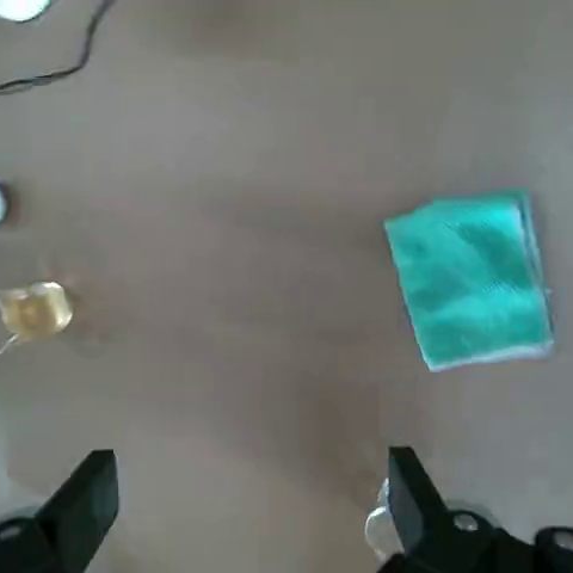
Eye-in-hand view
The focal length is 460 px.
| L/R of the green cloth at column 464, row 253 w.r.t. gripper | Right |
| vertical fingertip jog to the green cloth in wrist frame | 5.6 centimetres up |
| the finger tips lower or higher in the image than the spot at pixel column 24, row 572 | Higher |
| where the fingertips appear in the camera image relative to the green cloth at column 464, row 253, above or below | Below |
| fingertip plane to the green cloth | 24.5 centimetres |
